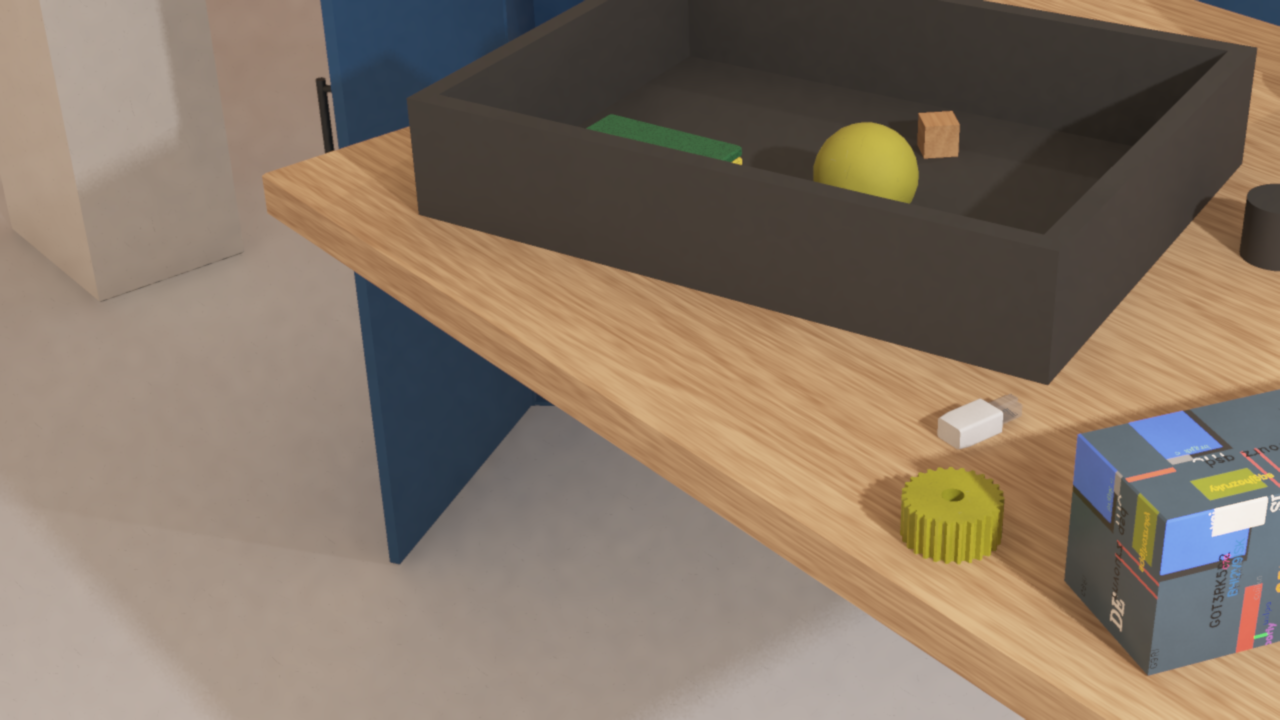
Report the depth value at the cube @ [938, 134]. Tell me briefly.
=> 1.19 metres.
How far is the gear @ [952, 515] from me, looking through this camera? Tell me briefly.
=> Roughly 0.84 metres from the viewpoint.
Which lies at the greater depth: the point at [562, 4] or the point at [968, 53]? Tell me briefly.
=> Looks like the point at [562, 4].
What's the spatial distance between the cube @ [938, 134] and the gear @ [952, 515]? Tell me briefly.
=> Roughly 0.41 metres in a straight line.
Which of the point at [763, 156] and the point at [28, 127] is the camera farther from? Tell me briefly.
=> the point at [28, 127]
